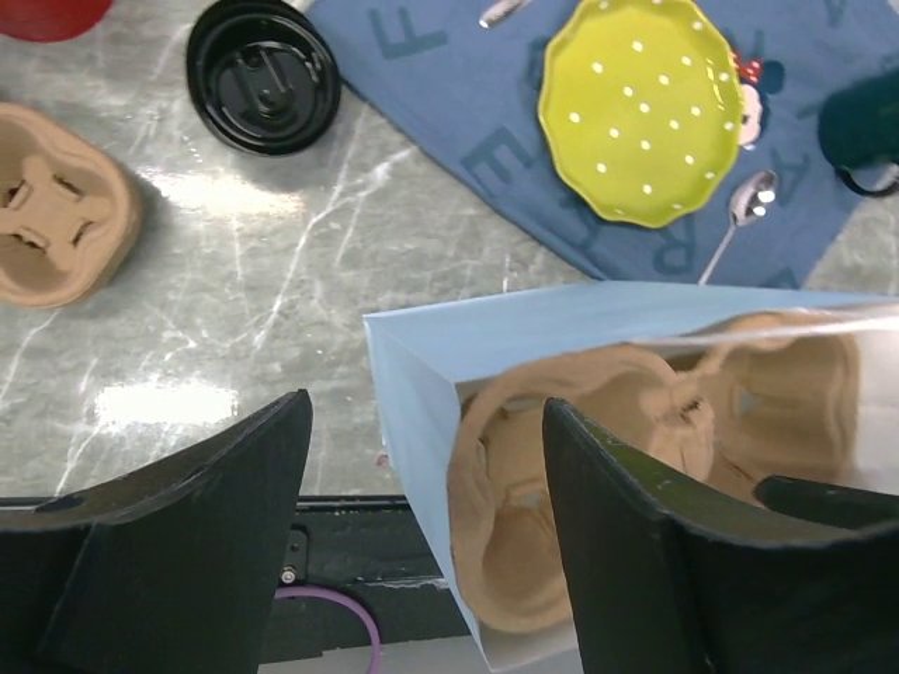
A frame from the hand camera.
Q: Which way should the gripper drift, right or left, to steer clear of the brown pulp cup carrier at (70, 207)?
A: right
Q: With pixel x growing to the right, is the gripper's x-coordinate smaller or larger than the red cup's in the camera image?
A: larger
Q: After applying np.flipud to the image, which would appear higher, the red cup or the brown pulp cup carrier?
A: the brown pulp cup carrier
